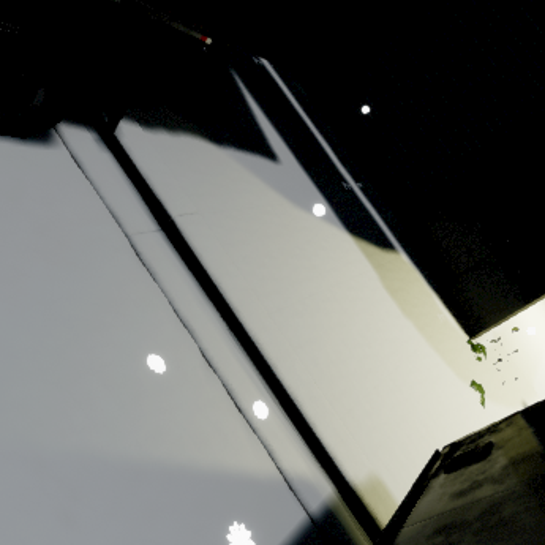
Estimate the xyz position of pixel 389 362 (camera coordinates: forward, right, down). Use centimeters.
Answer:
(595, 143, 111)

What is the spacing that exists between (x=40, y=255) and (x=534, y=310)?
35.7 feet

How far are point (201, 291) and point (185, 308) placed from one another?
1.07 feet

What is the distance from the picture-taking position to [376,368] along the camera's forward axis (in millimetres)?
5687

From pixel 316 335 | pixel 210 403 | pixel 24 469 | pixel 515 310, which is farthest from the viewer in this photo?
pixel 515 310

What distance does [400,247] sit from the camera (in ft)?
26.6

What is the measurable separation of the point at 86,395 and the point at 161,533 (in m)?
1.11

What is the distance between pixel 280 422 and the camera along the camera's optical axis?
456cm

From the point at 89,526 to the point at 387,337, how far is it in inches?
162

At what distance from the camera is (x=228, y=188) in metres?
5.93

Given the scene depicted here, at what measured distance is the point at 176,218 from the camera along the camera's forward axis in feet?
16.6

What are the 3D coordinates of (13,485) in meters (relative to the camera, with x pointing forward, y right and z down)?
(3.09, -1.54, 1.29)

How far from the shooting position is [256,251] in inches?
219

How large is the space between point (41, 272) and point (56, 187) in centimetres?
98

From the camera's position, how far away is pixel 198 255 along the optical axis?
16.2 feet

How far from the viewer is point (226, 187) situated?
593 centimetres

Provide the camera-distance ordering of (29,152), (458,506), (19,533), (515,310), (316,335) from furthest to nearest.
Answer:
(515,310)
(316,335)
(29,152)
(19,533)
(458,506)

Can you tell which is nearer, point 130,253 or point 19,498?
point 19,498

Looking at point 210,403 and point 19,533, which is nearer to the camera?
point 19,533

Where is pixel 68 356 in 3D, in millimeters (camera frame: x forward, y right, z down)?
(3822, -1476, 633)

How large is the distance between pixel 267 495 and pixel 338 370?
1.57 m

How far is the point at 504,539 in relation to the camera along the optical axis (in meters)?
2.13

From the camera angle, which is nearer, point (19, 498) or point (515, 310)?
point (19, 498)
